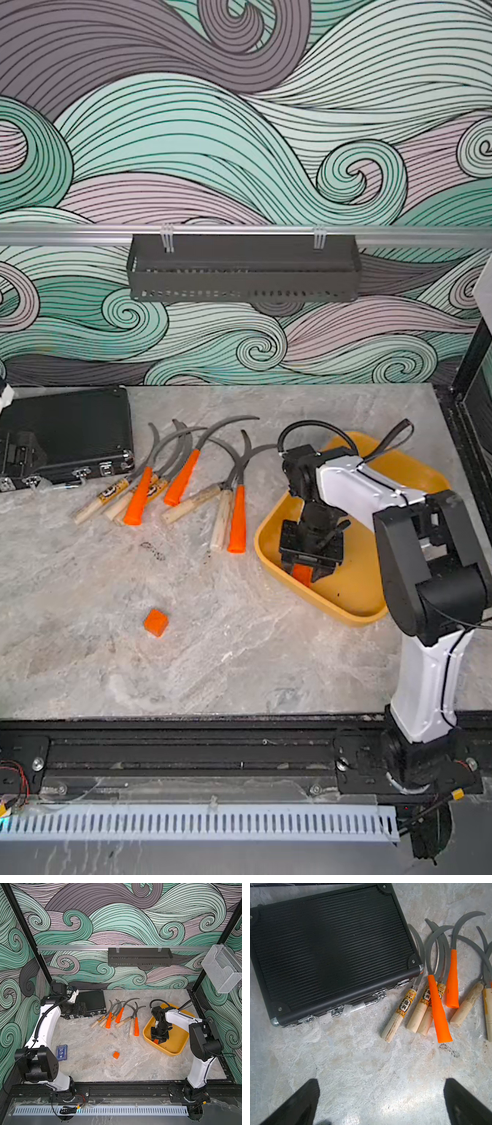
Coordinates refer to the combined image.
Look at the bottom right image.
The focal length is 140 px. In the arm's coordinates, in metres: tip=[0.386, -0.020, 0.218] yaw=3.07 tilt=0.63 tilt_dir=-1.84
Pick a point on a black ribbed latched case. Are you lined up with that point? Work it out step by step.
Black ribbed latched case: pixel (326, 954)
Going straight down, the gripper lands at: (367, 1044)
Offset right in the image ≈ -0.081 m
Offset up in the image ≈ 0.162 m
Image right, in the arm's axes = (cos(yaw), sin(yaw)) = (cos(3.07), sin(3.07)) = (-0.997, 0.072)
Image up, in the arm's axes = (-sin(yaw), cos(yaw)) = (-0.072, -0.997)
Move = offset right × image right + offset up × image up = -0.081 × (-0.997, 0.072) + 0.162 × (-0.072, -0.997) = (0.069, -0.167) m
Target = tip + move = (0.386, -0.020) + (0.069, -0.167) = (0.455, -0.187) m
Distance to move = √(0.069² + (-0.167)²) = 0.181 m
Lined up (within 0.02 m)? 0.181 ≥ 0.02, so no
